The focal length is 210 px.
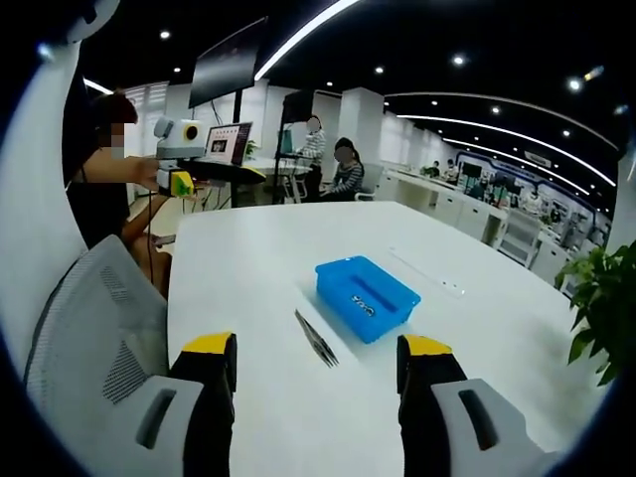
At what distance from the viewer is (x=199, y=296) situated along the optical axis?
333 mm

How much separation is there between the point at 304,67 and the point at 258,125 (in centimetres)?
159.8

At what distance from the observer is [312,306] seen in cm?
36.2

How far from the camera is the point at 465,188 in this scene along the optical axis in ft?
13.481

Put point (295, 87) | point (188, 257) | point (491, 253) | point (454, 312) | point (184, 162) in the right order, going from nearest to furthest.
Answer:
point (184, 162) → point (454, 312) → point (188, 257) → point (491, 253) → point (295, 87)

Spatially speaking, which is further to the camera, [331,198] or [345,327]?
[331,198]

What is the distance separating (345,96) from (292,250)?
4.553 meters

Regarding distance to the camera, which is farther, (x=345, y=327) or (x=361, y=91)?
(x=361, y=91)

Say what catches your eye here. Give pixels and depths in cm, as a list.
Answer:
- table [268, 268]: 45.3 cm

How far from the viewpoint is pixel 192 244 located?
0.496 metres

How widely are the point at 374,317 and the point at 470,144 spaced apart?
696.0 centimetres

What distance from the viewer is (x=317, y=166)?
251.8cm

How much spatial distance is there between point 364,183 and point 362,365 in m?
2.281

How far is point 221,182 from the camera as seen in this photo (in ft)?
1.008

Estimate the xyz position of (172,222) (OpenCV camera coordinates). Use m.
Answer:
(-2.061, -0.277, 2.391)

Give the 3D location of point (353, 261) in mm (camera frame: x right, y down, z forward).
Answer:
(69, 42, 433)

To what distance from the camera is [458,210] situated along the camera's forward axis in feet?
7.153

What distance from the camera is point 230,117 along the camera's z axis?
136.33 inches
